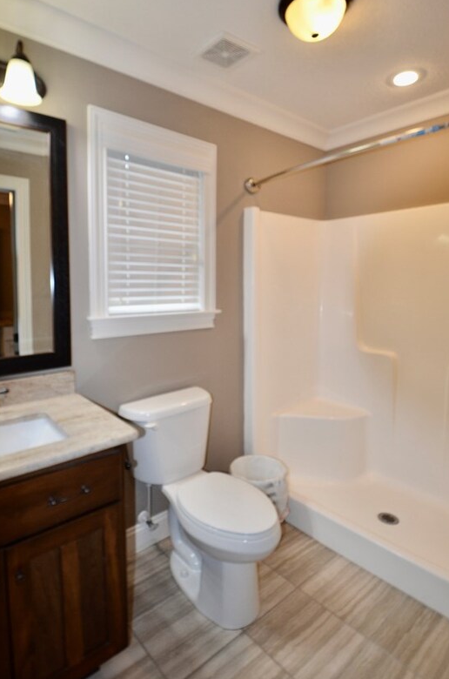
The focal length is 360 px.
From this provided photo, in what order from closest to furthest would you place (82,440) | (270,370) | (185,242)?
(82,440)
(185,242)
(270,370)

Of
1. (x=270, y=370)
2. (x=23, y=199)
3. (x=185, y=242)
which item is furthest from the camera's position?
(x=270, y=370)

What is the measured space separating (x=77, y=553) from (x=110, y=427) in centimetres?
38

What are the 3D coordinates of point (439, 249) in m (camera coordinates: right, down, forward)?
(1.26, -0.54, 2.17)

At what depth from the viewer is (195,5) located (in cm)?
131

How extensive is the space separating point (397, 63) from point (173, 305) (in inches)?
63.9

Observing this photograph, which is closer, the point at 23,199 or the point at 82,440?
the point at 82,440

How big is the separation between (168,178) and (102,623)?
186cm

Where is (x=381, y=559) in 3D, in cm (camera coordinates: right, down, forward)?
(73, 103, 185)

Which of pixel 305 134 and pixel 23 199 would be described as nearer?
pixel 23 199

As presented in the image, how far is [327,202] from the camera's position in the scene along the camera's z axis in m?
2.75

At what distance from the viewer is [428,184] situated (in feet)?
7.35

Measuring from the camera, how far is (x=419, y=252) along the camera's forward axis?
2.25 metres

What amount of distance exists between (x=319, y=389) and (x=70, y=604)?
207 centimetres

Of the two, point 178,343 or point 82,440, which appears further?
point 178,343

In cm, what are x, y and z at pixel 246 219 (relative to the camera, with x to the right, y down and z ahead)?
(13, -72, 214)

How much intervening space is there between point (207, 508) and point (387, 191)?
2.22m

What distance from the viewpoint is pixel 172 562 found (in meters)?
1.81

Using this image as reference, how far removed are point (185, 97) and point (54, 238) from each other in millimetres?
1031

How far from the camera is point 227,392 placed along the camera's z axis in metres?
2.25

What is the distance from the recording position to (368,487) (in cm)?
243

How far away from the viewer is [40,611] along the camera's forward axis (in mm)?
1110

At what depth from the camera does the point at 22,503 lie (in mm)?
1024
